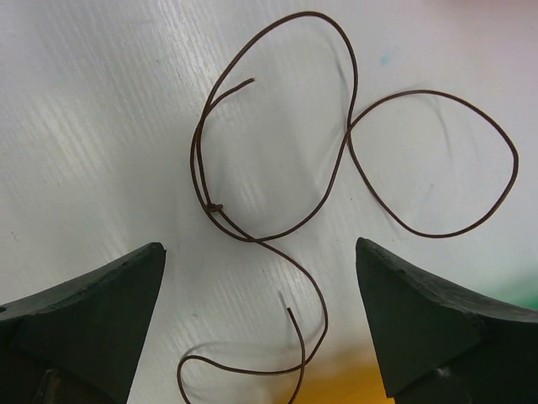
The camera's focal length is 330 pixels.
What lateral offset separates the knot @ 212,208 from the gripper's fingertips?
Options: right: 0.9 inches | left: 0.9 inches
left: 0.9 inches
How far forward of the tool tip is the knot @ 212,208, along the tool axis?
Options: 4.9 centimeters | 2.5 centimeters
2.5 centimeters
